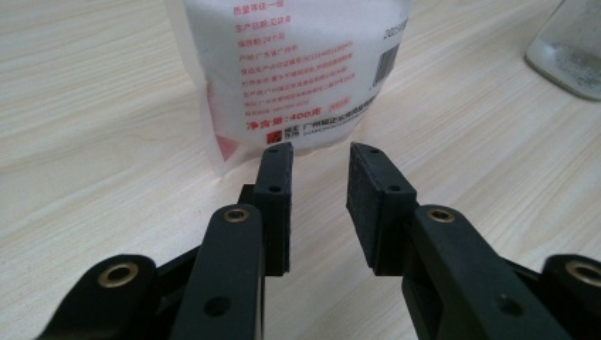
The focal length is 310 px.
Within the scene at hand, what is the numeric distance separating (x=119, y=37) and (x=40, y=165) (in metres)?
0.123

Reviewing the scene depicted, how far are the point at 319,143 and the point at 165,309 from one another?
0.427 feet

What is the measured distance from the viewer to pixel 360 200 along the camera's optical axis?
0.330 feet

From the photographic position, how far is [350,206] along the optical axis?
123 mm

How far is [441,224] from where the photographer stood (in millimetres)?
73

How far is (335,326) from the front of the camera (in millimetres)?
132

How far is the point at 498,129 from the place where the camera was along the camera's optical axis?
207mm

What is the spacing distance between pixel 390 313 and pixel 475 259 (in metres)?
0.087

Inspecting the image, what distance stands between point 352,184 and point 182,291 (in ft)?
0.235

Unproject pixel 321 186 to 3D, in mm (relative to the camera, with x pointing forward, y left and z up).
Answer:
(172, -12, -9)

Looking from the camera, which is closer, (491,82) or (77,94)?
(77,94)

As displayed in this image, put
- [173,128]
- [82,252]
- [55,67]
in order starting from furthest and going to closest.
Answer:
[55,67]
[173,128]
[82,252]

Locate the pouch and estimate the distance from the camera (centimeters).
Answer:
[298,64], 12.5 centimeters

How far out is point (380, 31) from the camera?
0.461ft

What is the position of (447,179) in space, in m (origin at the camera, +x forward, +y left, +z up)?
(0.180, -0.086, -0.005)

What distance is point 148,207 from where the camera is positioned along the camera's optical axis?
0.158 m

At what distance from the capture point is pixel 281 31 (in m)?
0.111

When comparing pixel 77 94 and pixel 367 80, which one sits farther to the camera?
pixel 77 94
